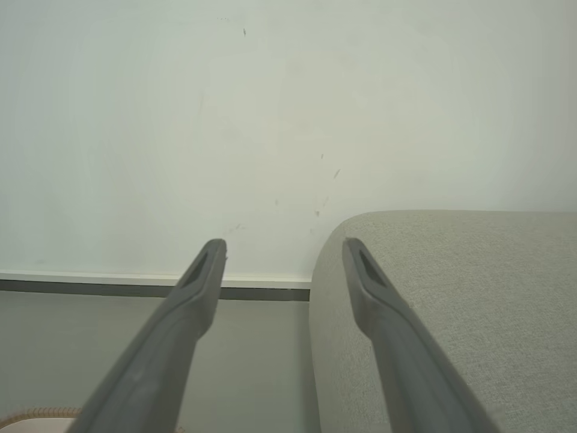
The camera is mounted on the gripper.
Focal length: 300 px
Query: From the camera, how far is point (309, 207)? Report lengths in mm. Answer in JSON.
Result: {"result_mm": 646}
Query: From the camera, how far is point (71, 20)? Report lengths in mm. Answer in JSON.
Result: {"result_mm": 513}
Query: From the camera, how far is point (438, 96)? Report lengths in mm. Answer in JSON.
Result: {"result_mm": 545}
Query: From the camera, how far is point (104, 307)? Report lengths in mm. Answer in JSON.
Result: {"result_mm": 731}
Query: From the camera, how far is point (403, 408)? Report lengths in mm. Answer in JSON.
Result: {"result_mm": 61}
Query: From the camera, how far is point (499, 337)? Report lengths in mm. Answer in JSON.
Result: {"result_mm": 245}
